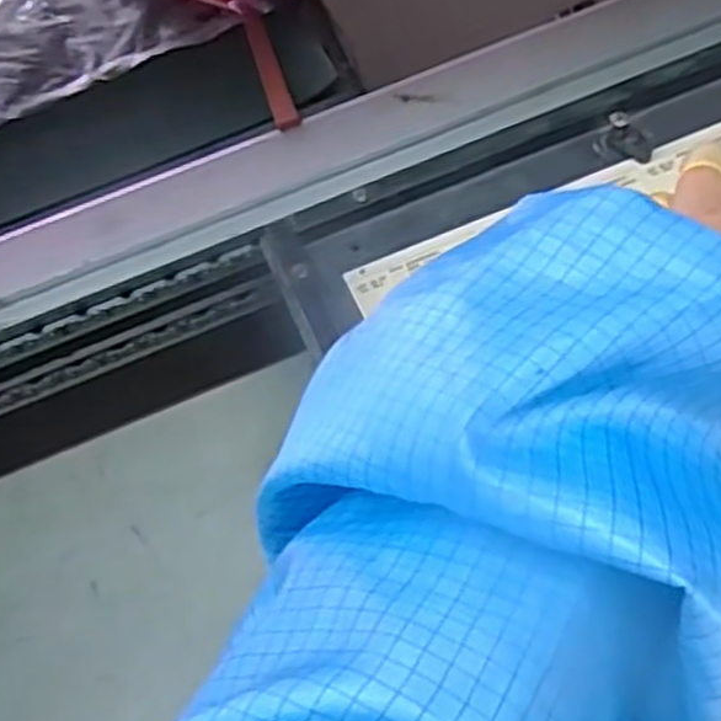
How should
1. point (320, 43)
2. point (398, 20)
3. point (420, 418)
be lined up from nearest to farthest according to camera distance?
point (420, 418) < point (320, 43) < point (398, 20)

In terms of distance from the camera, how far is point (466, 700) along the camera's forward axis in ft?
0.536

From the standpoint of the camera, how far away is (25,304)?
0.368 m

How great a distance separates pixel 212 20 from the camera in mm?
443

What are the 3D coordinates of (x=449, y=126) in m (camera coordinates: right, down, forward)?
(0.038, -0.101, 0.393)

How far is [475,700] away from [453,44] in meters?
0.528

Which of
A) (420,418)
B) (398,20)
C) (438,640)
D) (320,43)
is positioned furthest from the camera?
(398,20)

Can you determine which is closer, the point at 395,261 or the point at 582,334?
the point at 582,334

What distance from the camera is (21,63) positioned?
436mm

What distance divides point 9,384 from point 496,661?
11.31 inches

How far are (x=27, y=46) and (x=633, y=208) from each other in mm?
339

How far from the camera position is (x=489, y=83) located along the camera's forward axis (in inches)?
15.81

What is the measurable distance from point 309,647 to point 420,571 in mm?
29

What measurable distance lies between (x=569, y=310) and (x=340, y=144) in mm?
216

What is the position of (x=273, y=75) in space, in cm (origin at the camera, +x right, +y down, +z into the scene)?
(-4.0, -13.1, 41.8)

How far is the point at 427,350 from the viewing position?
8.11 inches

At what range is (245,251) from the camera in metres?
0.381

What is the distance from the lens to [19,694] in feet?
1.376

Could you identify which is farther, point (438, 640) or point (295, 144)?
point (295, 144)

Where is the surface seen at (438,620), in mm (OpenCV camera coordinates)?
(15, 50, 176)

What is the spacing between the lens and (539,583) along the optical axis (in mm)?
186

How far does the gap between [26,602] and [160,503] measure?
77 millimetres

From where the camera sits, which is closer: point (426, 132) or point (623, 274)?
point (623, 274)
